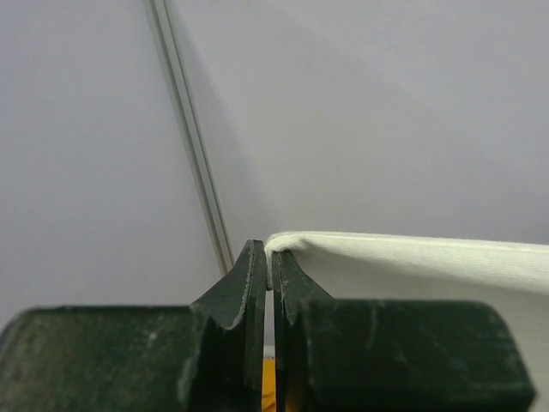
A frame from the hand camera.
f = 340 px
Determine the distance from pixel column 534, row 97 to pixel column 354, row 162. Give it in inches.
10.9
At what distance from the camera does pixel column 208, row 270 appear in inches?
28.1
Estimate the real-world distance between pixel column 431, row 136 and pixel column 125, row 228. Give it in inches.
20.0
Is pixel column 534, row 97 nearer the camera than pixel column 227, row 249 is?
yes
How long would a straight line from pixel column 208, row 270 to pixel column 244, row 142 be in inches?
11.0
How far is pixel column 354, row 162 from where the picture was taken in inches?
23.6
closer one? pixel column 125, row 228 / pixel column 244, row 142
pixel column 125, row 228
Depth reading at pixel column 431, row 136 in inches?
21.5
